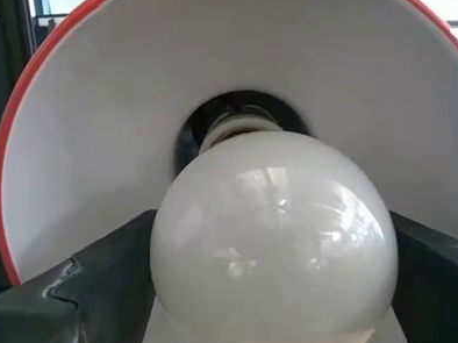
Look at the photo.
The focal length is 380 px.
Q1. If the red shade were put where the bulb is and the bulb where the red shade is, would the bulb be moving away from the camera?
A1. yes

Q2. If the camera fired its flash, would the bulb catch less of that light than the red shade?
A2. no

